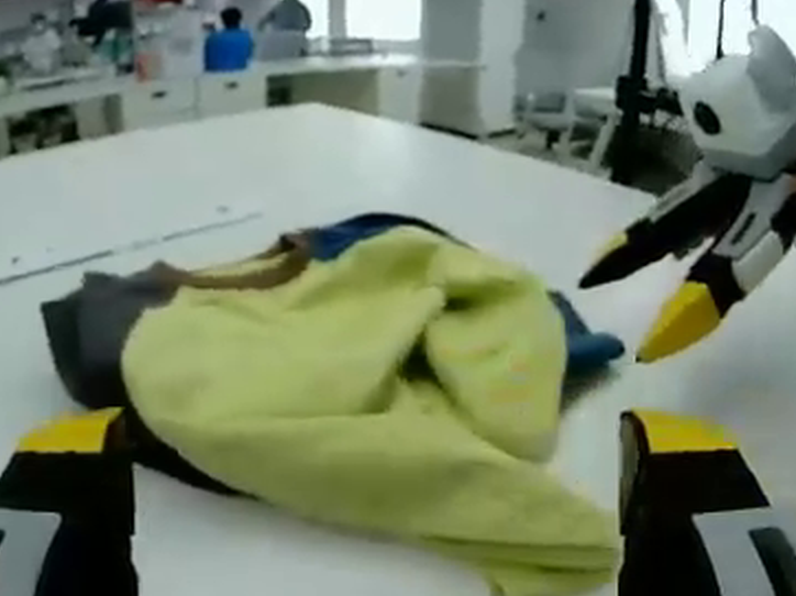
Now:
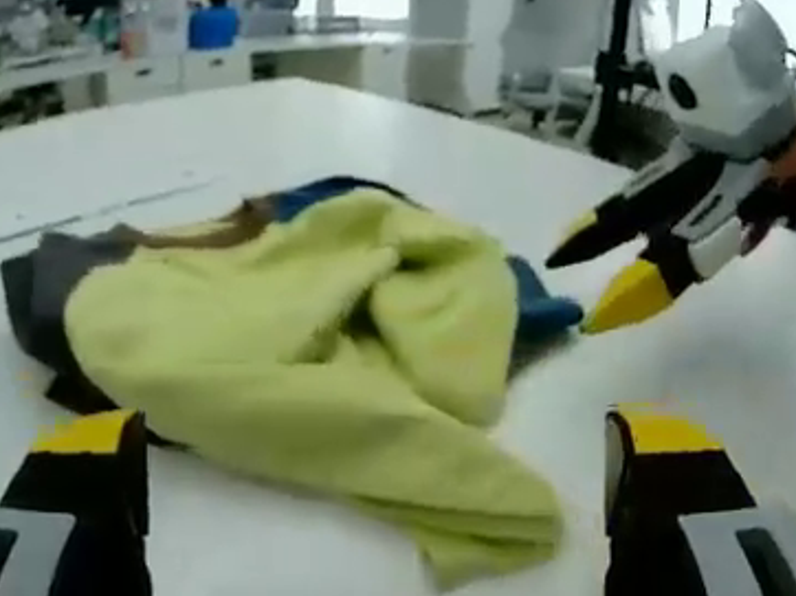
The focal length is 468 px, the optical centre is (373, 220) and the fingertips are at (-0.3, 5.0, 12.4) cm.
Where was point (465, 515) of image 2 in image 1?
[530, 548]
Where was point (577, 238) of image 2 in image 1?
[607, 259]
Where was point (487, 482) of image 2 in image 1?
[553, 519]
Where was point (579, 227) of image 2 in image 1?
[609, 248]
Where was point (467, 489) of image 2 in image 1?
[535, 525]
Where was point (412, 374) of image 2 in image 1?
[471, 417]
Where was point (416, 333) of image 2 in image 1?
[473, 377]
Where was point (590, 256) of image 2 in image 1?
[619, 276]
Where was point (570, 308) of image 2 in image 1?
[611, 344]
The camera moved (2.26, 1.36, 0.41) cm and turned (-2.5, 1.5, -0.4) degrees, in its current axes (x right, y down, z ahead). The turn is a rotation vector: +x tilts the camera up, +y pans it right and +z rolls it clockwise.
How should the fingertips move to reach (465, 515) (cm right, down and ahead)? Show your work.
Match in image 1: (530, 548)
Lens distortion: too large to triangulate
Depth ≈ 13.8 cm
Right of the camera ≈ 3.2 cm
Down from the camera ≈ 10.3 cm
Offset = (right, down, depth) − fingertips = (3.2, 10.3, 13.8) − (-0.3, 5.0, 12.4) = (3.5, 5.3, 1.4) cm
Between the fingers? no
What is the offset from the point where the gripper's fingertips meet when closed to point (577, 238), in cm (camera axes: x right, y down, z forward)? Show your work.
Match in image 1: (607, 259)
Lens distortion: too large to triangulate
Depth ≈ 27.9 cm
Right of the camera ≈ 13.0 cm
Down from the camera ≈ 1.1 cm
Offset = (right, down, depth) − fingertips = (13.0, 1.1, 27.9) − (-0.3, 5.0, 12.4) = (13.3, -3.9, 15.5) cm
Between the fingers? no
